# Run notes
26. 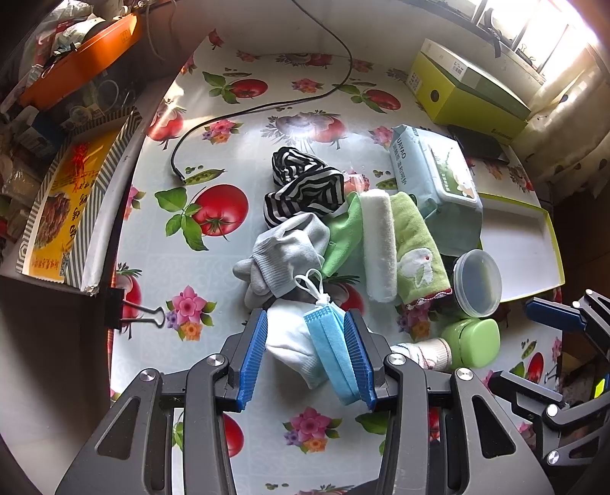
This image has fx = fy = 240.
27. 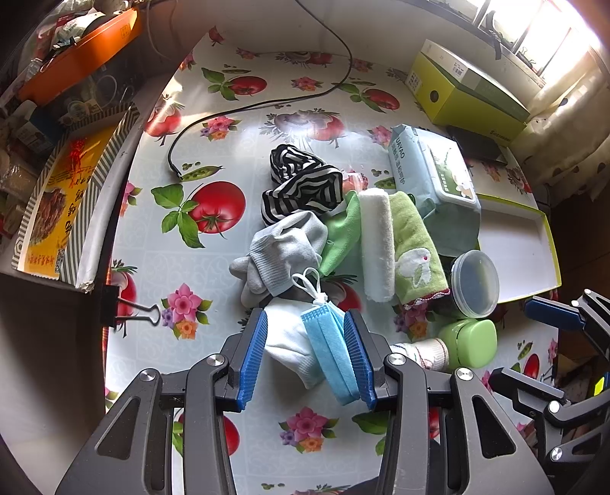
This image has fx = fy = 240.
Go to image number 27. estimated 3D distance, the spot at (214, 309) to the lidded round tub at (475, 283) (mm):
267
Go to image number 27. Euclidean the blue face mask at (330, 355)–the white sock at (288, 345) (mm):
36
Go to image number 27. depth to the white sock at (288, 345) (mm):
182
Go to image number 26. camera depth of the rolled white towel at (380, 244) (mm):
195
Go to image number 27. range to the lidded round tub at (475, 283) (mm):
191
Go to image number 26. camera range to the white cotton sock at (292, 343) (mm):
185
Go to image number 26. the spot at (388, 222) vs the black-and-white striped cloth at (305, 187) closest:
spot at (388, 222)
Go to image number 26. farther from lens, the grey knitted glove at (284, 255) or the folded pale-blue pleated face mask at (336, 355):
grey knitted glove
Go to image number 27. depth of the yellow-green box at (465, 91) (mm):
255
